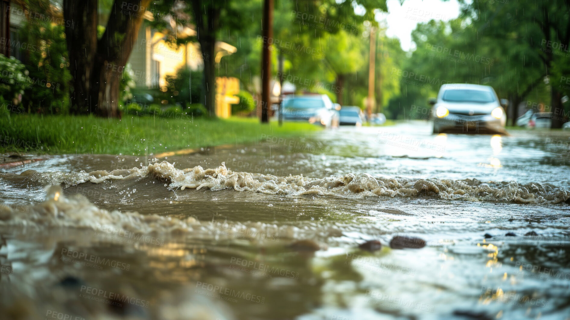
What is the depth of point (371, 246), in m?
3.062
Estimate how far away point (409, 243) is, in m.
3.133
